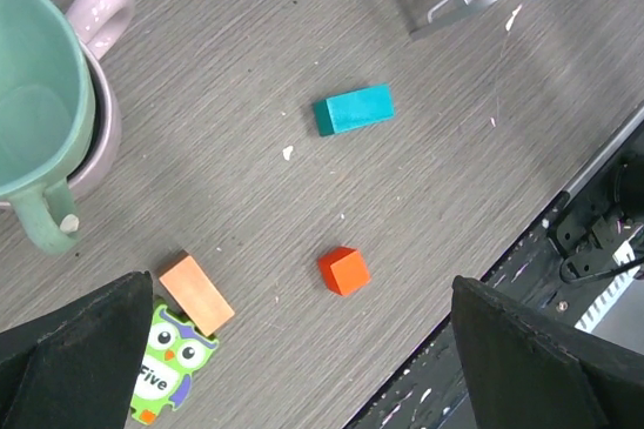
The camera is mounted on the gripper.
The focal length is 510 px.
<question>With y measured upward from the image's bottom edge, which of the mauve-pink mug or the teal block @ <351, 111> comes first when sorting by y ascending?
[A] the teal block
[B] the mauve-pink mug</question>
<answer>A</answer>
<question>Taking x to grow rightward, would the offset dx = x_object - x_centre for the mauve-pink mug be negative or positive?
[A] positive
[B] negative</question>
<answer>B</answer>
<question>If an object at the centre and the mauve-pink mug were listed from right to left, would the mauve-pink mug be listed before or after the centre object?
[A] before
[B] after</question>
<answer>B</answer>
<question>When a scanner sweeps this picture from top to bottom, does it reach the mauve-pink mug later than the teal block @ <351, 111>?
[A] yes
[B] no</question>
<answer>B</answer>
